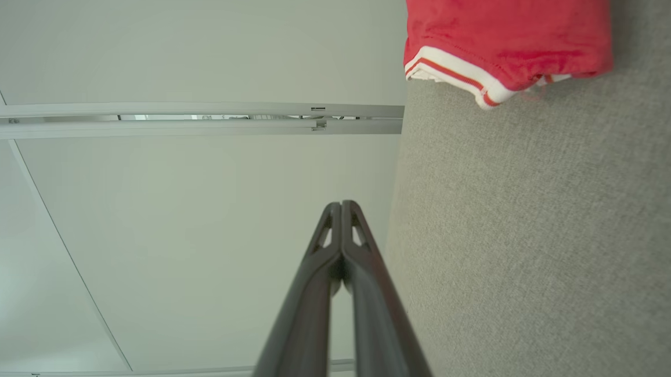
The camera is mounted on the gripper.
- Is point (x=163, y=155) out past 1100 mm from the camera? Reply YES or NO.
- NO
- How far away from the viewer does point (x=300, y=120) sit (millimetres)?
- Somewhere near 715 mm.
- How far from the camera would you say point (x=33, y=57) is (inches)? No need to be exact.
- 24 in, roughly.
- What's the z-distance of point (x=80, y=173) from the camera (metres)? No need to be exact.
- That's 0.70 m.
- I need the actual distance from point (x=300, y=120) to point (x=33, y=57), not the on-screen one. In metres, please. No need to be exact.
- About 0.62 m apart.
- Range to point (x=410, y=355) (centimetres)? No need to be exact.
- About 5 cm from the camera.
